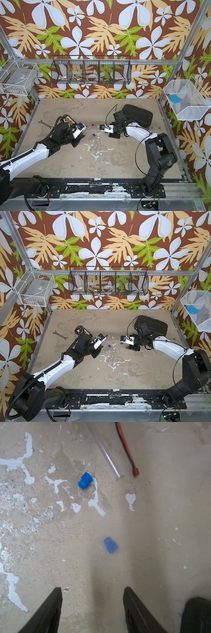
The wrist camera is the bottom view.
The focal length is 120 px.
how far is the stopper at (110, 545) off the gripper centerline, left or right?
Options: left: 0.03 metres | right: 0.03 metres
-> right: 0.03 metres
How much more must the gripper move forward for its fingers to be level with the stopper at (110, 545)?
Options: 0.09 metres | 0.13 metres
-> 0.09 metres
